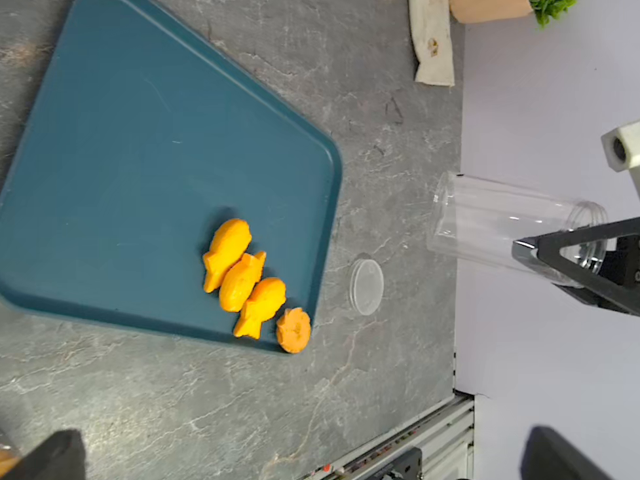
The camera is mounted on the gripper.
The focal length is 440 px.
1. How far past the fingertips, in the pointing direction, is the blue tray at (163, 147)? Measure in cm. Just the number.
26.2
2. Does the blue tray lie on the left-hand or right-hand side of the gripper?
left
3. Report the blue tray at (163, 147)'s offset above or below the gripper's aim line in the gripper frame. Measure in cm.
2.8 down
